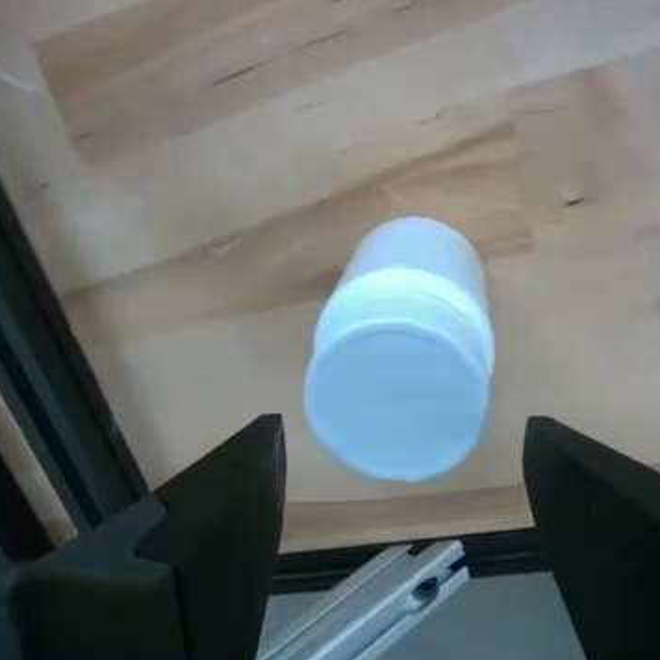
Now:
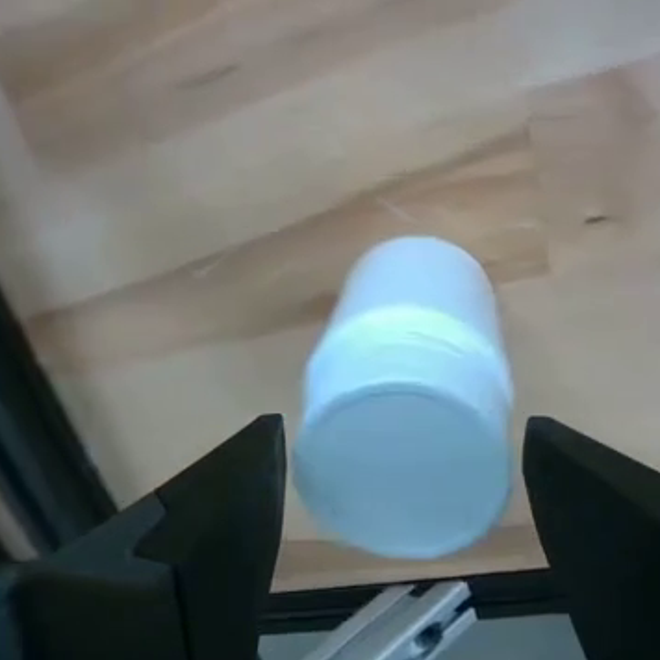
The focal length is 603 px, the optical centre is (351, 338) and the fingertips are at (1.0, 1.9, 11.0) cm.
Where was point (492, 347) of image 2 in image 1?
[479, 309]
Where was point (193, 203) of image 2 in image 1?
[216, 187]
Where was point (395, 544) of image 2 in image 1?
[386, 466]
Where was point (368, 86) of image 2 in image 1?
[372, 83]
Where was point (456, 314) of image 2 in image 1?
[449, 278]
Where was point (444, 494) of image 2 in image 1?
[433, 419]
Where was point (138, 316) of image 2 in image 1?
[165, 290]
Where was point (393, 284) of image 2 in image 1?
[392, 253]
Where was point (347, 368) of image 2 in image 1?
[352, 313]
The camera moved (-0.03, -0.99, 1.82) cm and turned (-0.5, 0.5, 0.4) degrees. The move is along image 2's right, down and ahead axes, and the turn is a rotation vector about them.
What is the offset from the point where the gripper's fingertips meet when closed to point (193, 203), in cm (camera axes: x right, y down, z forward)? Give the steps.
Same point in image 1: (216, 187)
Lens distortion: small
Without the rotation = (216, 187) rotated by (0.5, -0.5, -0.4) degrees = (209, 182)
Parallax in y = 182 - 203 = -21 px
Pixels from centre = 182 - 338 = -156 px
Depth = (focal length × move down - pixels from centre × move ahead) / parallax = (603 × (-0.99) - (-156) × 1.82) / (-21) = (-596.97 - (-283.92)) / (-21) = -313.05 / (-21) = 14.9 cm
Right of the camera = (x - centre x) × depth / focal length = (193 - 351) × 14.9 / 603 = -3.9 cm
Down from the camera = (y - centre y) × depth / focal length = (203 - 338) × 14.9 / 603 = -3.3 cm
From the fingertips = (right, down, depth) - fingertips = (-3.9, -3.3, 14.9) - (1.0, 1.9, 11.0) = (-4.9, -5.2, 3.9) cm
Between the fingers? no
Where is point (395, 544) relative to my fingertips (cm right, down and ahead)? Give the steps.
Same point in image 1: (386, 466)
Lens distortion: small
Without the rotation = (386, 466) rotated by (0.5, -0.5, -0.4) degrees = (382, 460)
Parallax in y = 460 - 544 = -84 px
Pixels from centre = 460 - 338 = 122 px
Depth = (focal length × move down - pixels from centre × move ahead) / parallax = (603 × (-0.99) - 122 × 1.82) / (-84) = (-596.97 - 222.04) / (-84) = -819.01 / (-84) = 9.8 cm
Right of the camera = (x - centre x) × depth / focal length = (395 - 351) × 9.8 / 603 = 0.7 cm
Down from the camera = (y - centre y) × depth / focal length = (544 - 338) × 9.8 / 603 = 3.3 cm
From the fingertips = (right, down, depth) - fingertips = (0.7, 3.3, 9.8) - (1.0, 1.9, 11.0) = (-0.3, 1.4, -1.2) cm
Between the fingers? yes
